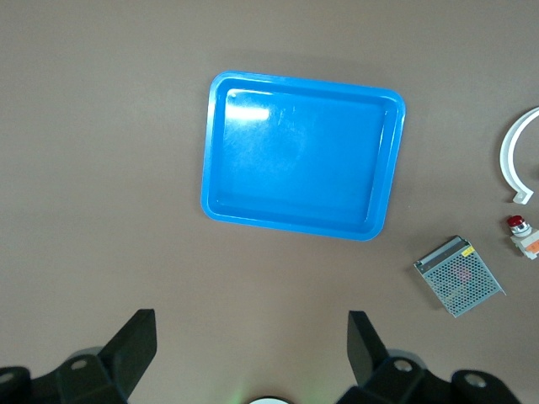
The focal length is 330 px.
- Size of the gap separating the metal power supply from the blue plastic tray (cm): 10 centimeters
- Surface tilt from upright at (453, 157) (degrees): 90°
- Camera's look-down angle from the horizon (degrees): 78°
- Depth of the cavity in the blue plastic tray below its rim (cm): 3 centimeters
